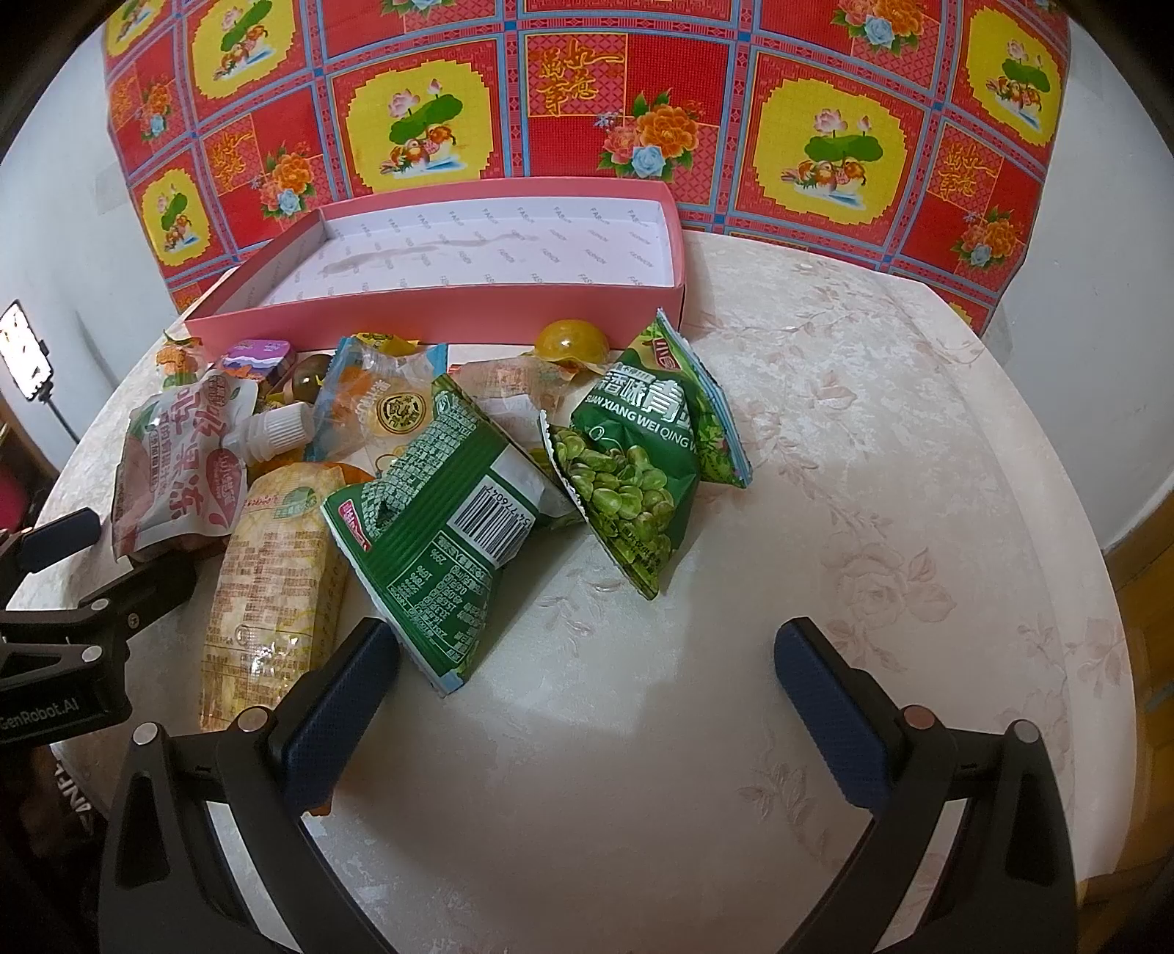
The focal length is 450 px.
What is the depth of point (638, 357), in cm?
12.4
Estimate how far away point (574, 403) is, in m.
0.164
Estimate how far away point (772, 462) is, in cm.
14.9
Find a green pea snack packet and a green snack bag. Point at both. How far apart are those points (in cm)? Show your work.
Green pea snack packet: pixel (633, 455), depth ≈ 11.6 cm
Green snack bag: pixel (430, 534), depth ≈ 9.7 cm
Difference in the image plane ≈ 5.1 cm
Depth difference = 11.6 - 9.7 = 1.9 cm
Distance = √(difference in the image plane² + depth difference²) = √(5.1² + 1.9²) = 5.4 cm
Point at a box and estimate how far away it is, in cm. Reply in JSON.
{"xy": [486, 260], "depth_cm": 23.9}
